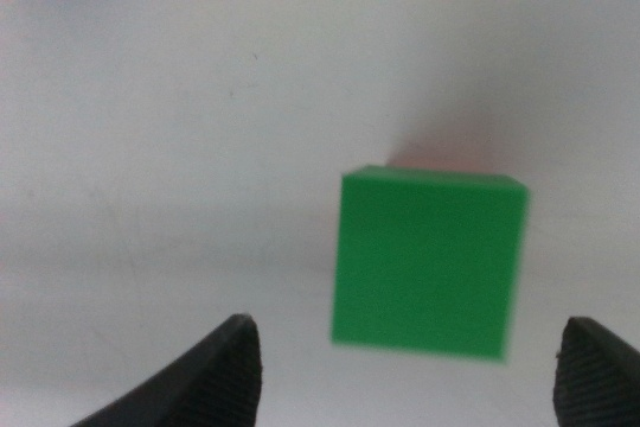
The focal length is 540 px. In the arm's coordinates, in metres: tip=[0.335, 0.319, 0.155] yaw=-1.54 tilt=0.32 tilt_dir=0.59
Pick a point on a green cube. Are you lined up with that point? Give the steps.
Green cube: at (428, 261)
Spot straight below the gripper: (424, 312)
Offset right in the image ≈ 0.000 m
Offset up in the image ≈ 0.015 m
Image right, in the arm's axes = (cos(yaw), sin(yaw)) = (cos(-1.54), sin(-1.54)) = (0.031, -1.000)
Image up, in the arm's axes = (-sin(yaw), cos(yaw)) = (1.000, 0.031)
Move = offset right · image right + offset up · image up = 0.000 · (0.031, -1.000) + 0.015 · (1.000, 0.031) = (0.015, 0.000) m
New position = tip + move = (0.335, 0.319) + (0.015, 0.000) = (0.350, 0.319) m
Length of the move = √(0.015² + 0.000²) = 0.015 m
Lined up (within 0.02 m)? 0.015 < 0.02, so yes
